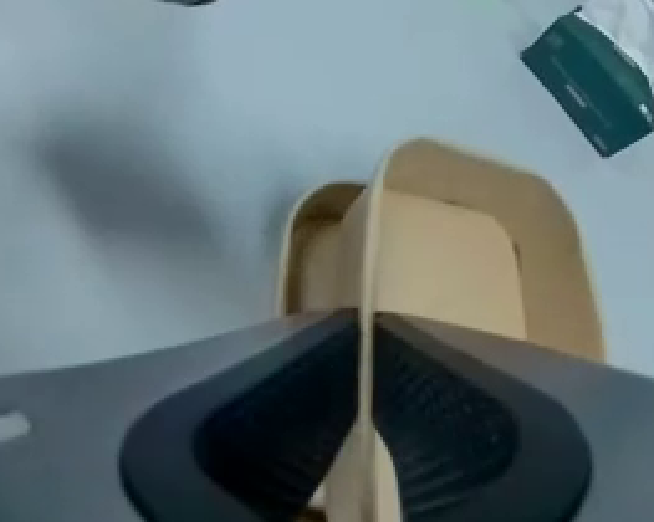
Estimate depth: the point at (262, 306). (Unit: centimeters)
Answer:
around 20.7 centimetres
Could you work out the distance between the point at (583, 197) and the point at (476, 252) in centimeters?
Answer:
around 22.1 centimetres
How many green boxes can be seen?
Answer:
There is one green box.
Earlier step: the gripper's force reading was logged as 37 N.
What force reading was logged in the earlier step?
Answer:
37 N
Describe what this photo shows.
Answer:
Two dark gripper fingers reach in from the bottom and pinch a thin upright edge of a beige container with rounded corners. The background is a pale, plain surface with a soft shadow on the left. A green box with white material sticking out of it is at the top right.
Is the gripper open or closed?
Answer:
The gripper is closed on a thin beige edge.
